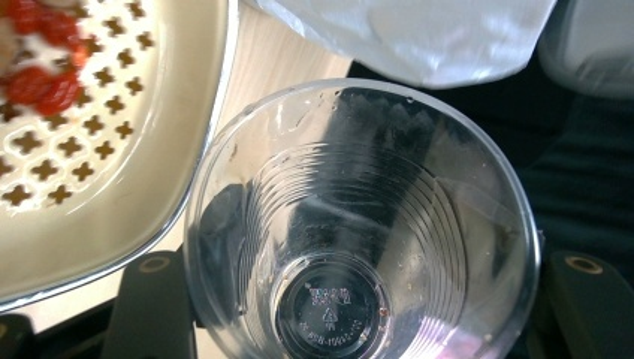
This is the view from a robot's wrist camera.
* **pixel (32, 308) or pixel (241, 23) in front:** pixel (32, 308)
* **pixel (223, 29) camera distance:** 13.3cm
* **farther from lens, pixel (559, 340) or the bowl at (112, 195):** the bowl at (112, 195)
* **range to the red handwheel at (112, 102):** can't see any red handwheel
